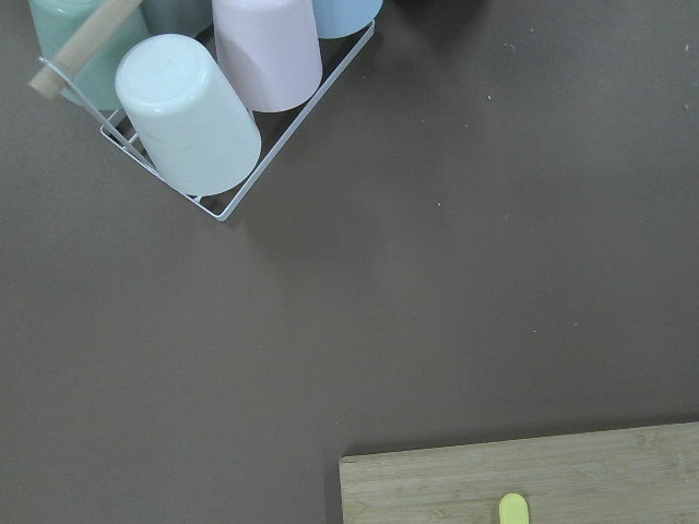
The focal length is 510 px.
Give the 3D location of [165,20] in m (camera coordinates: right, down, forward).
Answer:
(-0.130, -0.173, 0.357)

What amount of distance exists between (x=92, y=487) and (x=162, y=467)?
0.06 meters

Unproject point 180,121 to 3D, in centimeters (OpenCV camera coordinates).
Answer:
(-9.6, -8.1, 28.8)

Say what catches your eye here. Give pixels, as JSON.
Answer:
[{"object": "cup rack", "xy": [243, 192]}]

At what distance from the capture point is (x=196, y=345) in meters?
0.42

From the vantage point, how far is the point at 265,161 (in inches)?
17.17

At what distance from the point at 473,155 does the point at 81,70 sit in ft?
1.02

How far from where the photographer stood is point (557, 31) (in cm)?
47.2

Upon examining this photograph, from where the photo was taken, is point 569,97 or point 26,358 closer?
point 26,358

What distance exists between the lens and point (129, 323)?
1.384ft

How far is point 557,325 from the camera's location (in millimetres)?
429

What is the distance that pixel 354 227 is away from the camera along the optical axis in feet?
1.44

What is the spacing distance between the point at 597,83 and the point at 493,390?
29.4cm

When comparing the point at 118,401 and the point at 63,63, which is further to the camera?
the point at 118,401

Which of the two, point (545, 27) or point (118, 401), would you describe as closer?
point (118, 401)

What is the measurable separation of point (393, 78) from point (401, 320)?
0.22 metres

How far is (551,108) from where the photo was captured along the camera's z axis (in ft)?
1.51

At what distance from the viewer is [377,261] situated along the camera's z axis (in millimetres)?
435
